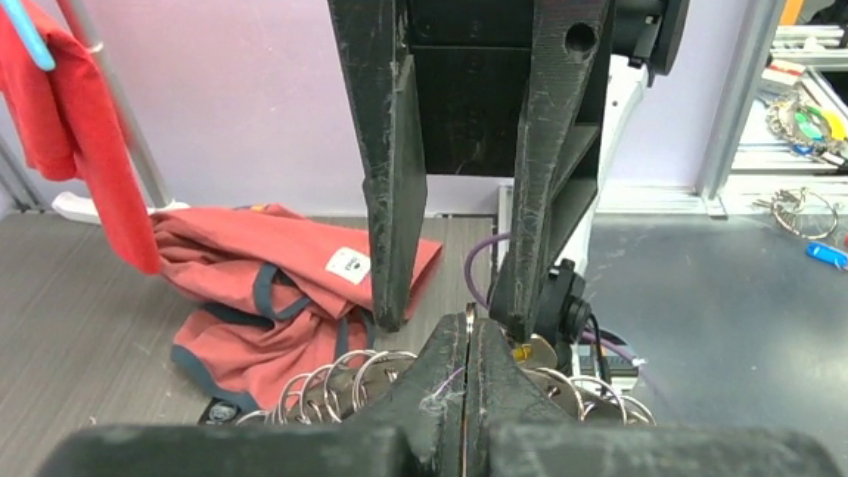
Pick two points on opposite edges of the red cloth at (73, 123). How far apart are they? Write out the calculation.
Physical size: about 8.2 cm
Edge pixels: (22, 142), (114, 109)
Size in pixels = sqrt((114 - 22)^2 + (142 - 109)^2) = 98 px
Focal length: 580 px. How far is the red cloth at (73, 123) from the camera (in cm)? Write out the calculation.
Distance = focal length * physical size / size in pixels = 580 * 8.2 / 98 = 48.5 cm
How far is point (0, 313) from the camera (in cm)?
68.1
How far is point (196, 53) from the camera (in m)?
0.706
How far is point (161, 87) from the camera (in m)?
0.737
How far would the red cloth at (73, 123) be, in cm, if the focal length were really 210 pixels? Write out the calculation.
Distance = focal length * physical size / size in pixels = 210 * 8.2 / 98 = 17.6 cm
